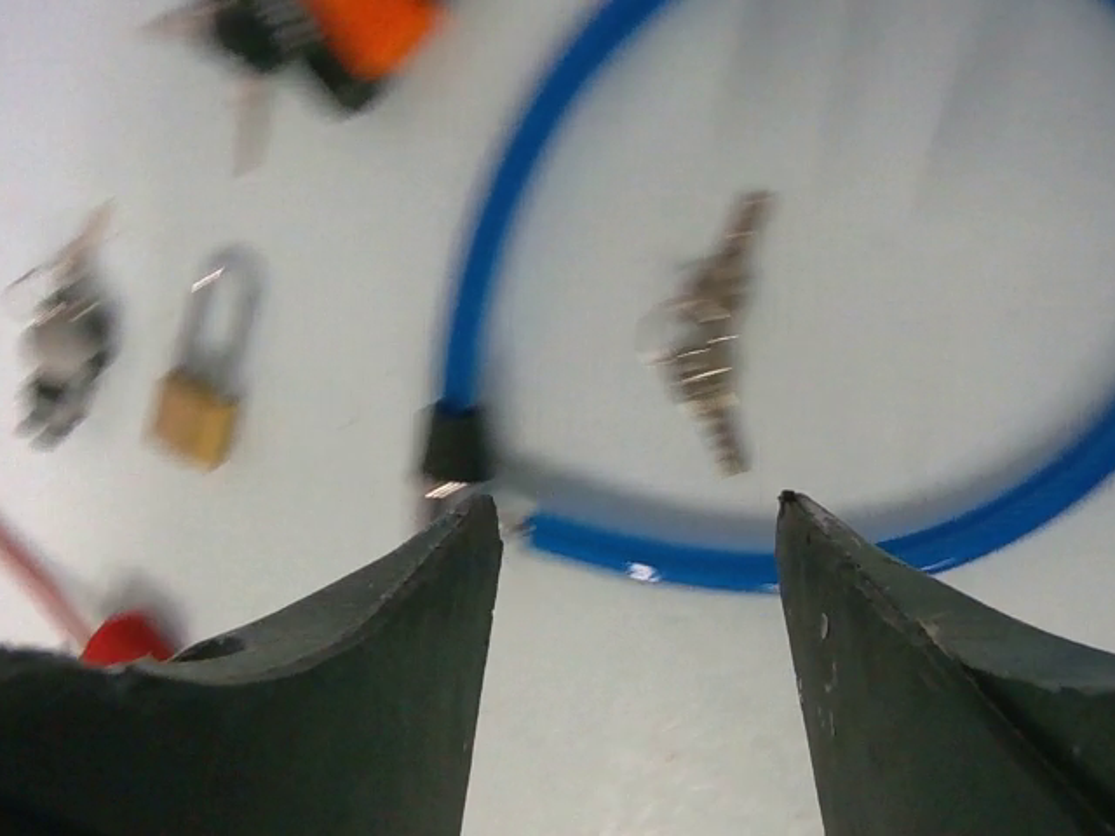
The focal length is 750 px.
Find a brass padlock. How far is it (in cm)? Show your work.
Position in the image: (195, 425)
Endpoints: (188, 460), (225, 249)
Size in the image = sqrt((225 - 188)**2 + (460 - 249)**2) = 214 px
Physical size ~ 7.7 cm
Depth = focal length * physical size / size in the image = 750 * 7.7 / 214 = 27.0 cm
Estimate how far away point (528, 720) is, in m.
0.263
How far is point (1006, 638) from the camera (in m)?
0.077
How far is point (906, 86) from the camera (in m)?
0.187
